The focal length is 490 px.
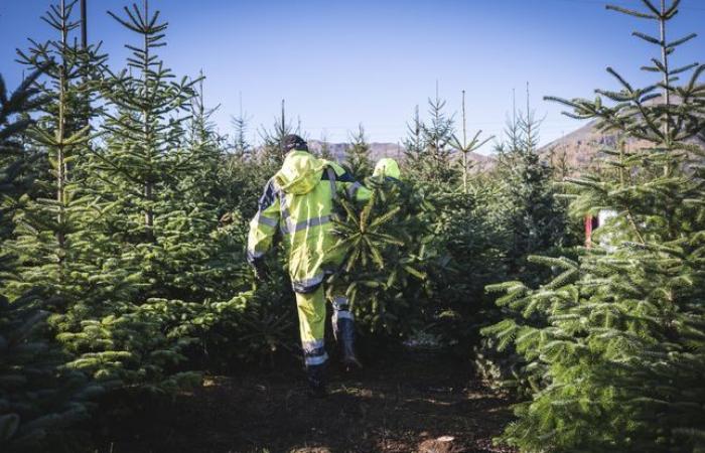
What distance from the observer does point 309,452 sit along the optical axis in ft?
13.0

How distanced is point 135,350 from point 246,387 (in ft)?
5.98

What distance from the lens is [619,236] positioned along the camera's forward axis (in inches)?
140

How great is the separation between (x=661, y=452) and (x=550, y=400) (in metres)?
0.65

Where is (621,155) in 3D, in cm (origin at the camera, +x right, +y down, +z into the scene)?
(191, -50, 348)

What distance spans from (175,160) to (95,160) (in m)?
0.92

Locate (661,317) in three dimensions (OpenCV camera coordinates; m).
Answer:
(1.97, 0.58, 3.12)

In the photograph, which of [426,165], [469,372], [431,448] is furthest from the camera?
[426,165]

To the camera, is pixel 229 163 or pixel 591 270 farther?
pixel 229 163

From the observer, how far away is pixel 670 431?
108 inches

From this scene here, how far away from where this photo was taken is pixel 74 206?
4.70m

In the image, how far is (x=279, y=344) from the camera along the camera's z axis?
6.21 metres

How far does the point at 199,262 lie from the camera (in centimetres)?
599

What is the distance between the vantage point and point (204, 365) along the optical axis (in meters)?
5.98

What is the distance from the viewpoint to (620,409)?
289 cm

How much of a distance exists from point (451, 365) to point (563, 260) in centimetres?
339

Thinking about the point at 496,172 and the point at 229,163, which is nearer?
the point at 229,163

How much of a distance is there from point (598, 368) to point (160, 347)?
158 inches

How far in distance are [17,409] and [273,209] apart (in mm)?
3158

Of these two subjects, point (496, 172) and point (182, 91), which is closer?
point (182, 91)

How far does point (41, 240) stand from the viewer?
172 inches

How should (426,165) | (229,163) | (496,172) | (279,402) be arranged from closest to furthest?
(279,402), (426,165), (229,163), (496,172)

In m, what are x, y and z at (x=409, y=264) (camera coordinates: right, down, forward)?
(0.62, 0.41, 5.33)
